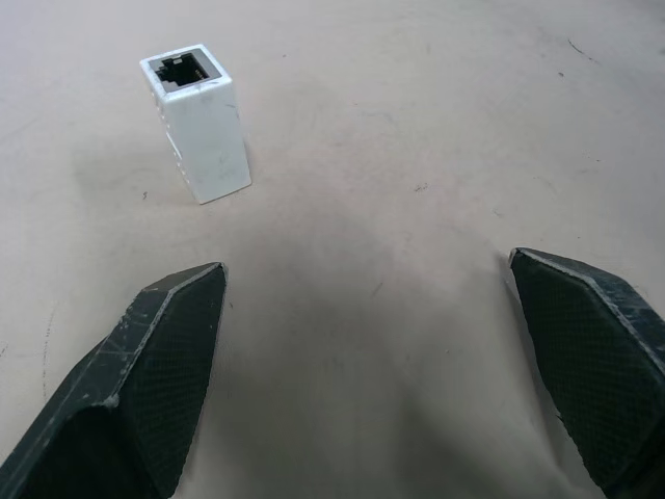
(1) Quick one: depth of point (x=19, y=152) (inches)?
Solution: Approximately 5.2 in.
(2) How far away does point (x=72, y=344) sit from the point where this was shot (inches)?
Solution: I'd say 3.8 in.
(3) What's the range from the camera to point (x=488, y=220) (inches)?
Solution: Point (x=488, y=220) sits about 4.6 in away.
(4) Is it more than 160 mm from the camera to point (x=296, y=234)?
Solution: No.
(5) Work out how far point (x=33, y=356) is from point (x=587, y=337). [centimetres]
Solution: They're about 11.6 cm apart.
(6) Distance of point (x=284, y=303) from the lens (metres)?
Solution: Roughly 0.103 m.
